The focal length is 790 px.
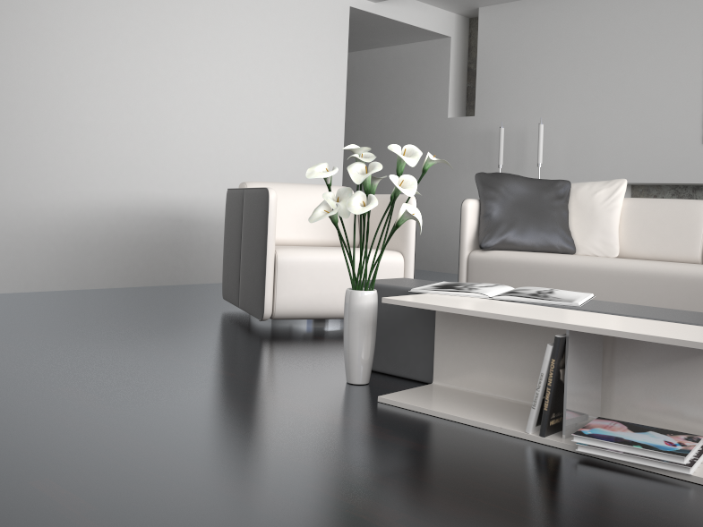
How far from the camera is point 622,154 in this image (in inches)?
248

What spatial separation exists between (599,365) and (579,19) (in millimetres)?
5055

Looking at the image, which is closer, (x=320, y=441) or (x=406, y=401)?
(x=320, y=441)

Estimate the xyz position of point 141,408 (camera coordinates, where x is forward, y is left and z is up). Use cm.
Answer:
(224, 58, -40)

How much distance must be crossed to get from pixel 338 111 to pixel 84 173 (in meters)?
2.29

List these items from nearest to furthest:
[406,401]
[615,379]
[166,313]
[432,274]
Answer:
[615,379], [406,401], [166,313], [432,274]

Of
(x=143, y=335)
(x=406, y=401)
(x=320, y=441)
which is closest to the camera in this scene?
(x=320, y=441)

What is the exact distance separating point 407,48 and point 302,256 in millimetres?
4745

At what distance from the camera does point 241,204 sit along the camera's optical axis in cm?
400

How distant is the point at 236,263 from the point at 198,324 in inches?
16.8

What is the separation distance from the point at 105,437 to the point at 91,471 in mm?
246

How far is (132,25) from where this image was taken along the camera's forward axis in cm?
501

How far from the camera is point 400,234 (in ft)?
12.7

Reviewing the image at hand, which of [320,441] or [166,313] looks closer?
[320,441]

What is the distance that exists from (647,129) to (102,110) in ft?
13.4

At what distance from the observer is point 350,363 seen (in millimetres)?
2636

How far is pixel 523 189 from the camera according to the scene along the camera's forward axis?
14.6ft

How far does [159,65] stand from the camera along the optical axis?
5.18m

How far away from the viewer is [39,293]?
15.4 feet

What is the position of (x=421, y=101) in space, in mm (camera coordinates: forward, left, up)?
(7699, -691, 1604)

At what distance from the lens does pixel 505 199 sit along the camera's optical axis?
4410 mm

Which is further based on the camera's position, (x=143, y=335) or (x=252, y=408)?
(x=143, y=335)

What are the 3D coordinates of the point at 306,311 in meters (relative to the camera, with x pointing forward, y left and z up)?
(3.66, 0.21, -0.22)
